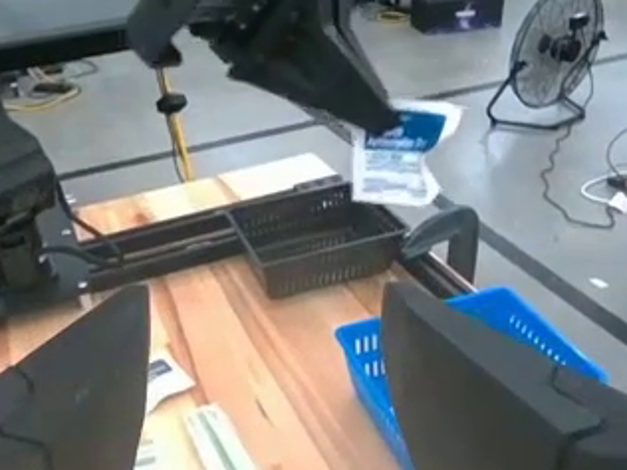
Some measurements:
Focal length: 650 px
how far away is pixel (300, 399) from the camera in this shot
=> About 20.4 inches
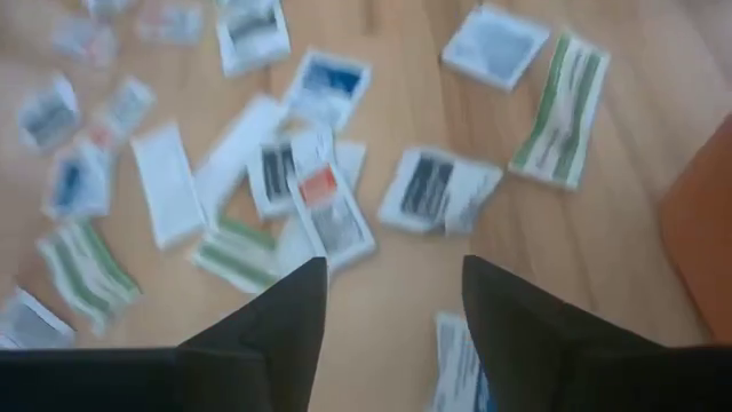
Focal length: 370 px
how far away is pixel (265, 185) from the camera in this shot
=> About 8.8 inches
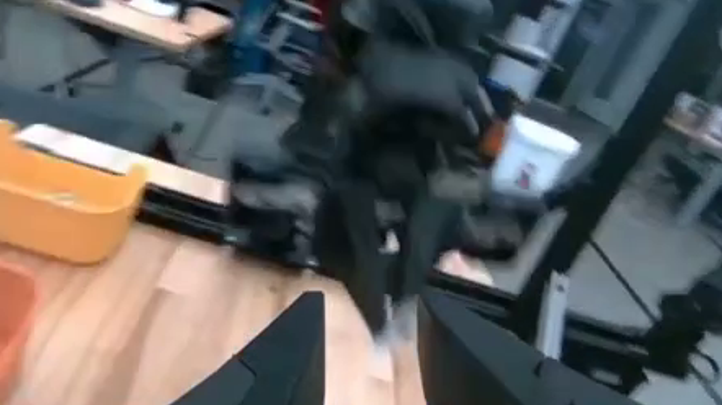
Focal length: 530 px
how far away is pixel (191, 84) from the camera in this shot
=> About 74.3 inches
